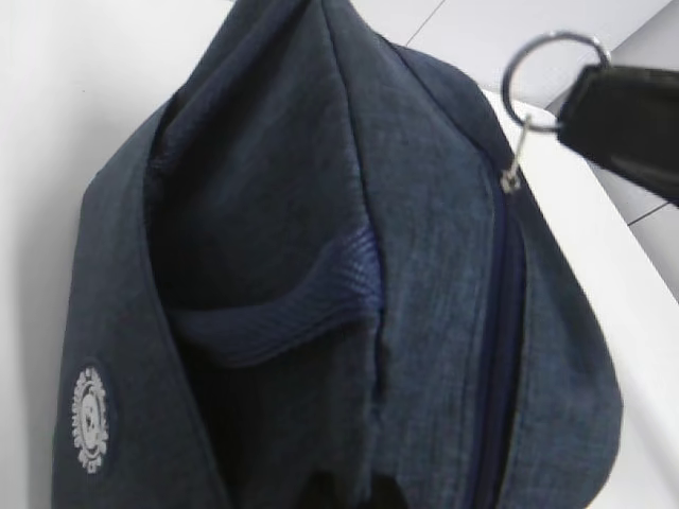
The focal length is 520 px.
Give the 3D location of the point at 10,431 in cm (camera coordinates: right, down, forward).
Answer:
(-13.7, 8.0, 21.8)

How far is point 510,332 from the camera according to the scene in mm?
150

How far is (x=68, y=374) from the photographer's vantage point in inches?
8.46

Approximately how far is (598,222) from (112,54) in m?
0.699

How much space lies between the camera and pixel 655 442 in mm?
541

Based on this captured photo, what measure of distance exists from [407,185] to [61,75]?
29.4cm

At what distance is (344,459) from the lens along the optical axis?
11.8 centimetres

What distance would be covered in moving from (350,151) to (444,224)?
0.033 meters

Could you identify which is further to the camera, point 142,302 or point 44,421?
point 44,421

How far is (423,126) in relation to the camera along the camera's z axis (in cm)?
15.6

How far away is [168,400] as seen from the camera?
155 mm

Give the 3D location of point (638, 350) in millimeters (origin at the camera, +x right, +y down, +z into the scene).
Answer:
(360, 135, 635)

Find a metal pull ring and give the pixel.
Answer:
(554, 66)

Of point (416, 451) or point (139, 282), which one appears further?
point (139, 282)

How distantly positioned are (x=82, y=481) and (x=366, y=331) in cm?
13.1

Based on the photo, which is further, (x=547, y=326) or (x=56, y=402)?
(x=56, y=402)

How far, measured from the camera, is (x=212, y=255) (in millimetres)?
180

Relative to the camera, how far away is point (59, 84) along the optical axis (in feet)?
1.099
